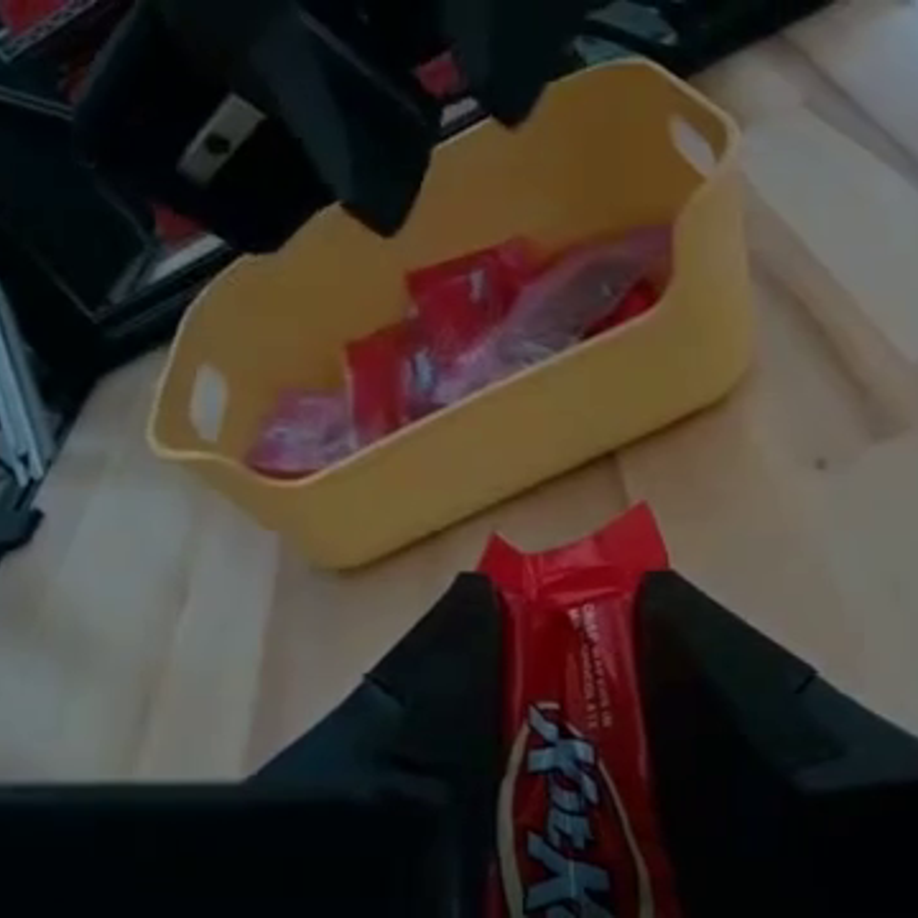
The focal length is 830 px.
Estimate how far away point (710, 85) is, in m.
0.46
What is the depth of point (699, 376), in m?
0.26
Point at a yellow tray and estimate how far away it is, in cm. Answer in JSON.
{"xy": [610, 164], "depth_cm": 33.9}
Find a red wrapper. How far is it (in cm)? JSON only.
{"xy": [582, 865], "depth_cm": 8.9}
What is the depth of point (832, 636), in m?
0.20
